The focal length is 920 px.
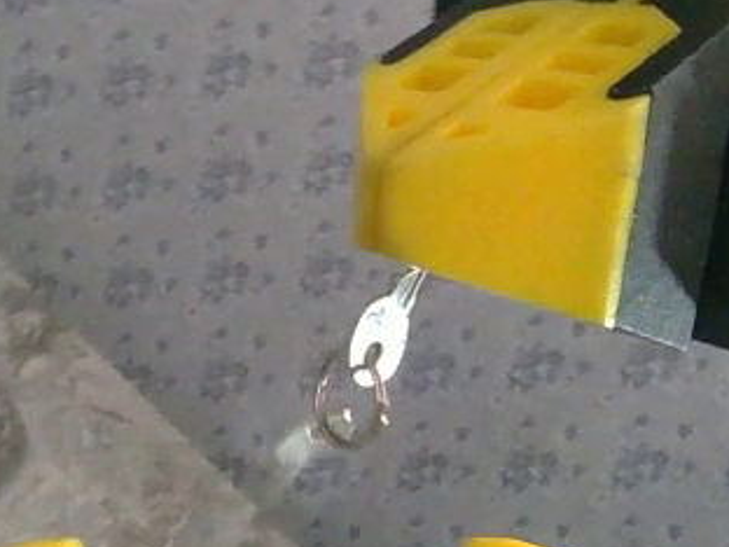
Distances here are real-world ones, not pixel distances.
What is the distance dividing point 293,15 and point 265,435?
0.355m

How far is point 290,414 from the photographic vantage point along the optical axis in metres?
0.790

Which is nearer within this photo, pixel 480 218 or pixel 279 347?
pixel 480 218

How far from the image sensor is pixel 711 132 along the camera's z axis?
0.501ft

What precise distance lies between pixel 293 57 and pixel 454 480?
37.4 centimetres

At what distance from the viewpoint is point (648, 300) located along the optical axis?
0.150 meters

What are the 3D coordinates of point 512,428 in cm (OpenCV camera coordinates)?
(11.9, 12.6, 77.0)

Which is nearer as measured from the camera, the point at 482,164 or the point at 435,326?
the point at 482,164

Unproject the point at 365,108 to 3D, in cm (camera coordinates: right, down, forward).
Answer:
(0.0, -2.6, 14.7)

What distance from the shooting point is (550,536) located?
2.575 ft

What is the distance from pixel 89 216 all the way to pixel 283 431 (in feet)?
0.821

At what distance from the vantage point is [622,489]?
0.768 m

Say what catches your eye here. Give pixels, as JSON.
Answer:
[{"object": "split ring", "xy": [351, 396]}]

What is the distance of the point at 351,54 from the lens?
28.58 inches

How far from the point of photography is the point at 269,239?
2.503 ft

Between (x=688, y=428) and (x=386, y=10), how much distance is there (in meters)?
0.403

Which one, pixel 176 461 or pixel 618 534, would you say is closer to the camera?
pixel 176 461

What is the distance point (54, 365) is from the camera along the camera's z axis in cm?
66.3
